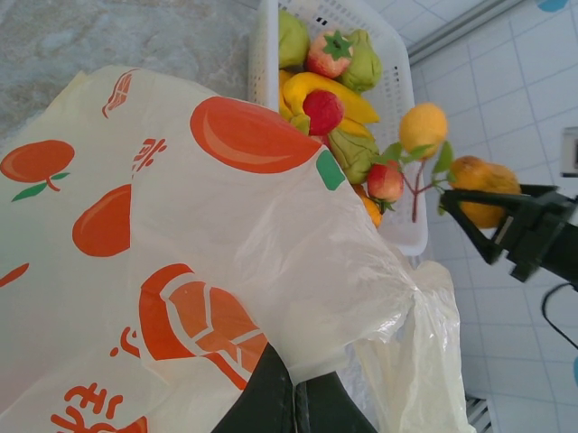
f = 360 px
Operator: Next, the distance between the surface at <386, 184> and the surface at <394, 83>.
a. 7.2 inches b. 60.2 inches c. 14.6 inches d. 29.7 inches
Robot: a
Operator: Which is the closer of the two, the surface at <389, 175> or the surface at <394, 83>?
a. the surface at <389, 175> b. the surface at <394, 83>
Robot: a
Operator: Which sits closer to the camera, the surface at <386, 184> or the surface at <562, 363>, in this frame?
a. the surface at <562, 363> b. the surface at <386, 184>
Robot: b
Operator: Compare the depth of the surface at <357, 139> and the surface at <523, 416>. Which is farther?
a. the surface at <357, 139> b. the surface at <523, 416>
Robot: b
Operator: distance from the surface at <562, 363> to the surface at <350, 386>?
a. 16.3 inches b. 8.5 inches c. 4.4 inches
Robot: a
